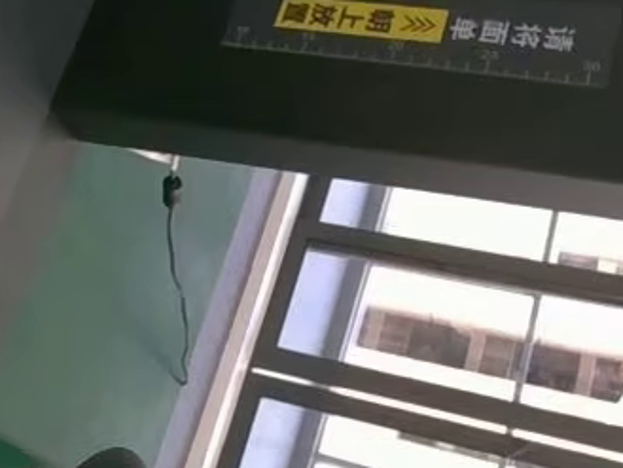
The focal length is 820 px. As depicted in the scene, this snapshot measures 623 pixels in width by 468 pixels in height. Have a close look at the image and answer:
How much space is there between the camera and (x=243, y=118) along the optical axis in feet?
1.19

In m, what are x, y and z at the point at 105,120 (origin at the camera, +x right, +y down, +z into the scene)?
(-0.098, -0.053, 0.383)

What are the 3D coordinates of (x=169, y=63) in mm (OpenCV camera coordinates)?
(-67, -78, 382)

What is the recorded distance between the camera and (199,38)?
1.259 ft

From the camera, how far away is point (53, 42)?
14.98 inches

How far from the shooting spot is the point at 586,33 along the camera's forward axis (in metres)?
0.34

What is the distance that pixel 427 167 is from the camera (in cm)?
34.1

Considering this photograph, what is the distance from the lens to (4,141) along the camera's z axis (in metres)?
0.36

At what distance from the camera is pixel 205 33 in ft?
1.26

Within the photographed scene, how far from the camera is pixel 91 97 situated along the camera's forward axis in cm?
38.2

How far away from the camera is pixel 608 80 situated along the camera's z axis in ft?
1.10

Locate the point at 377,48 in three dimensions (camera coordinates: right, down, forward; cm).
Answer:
(2.7, -7.9, 36.3)
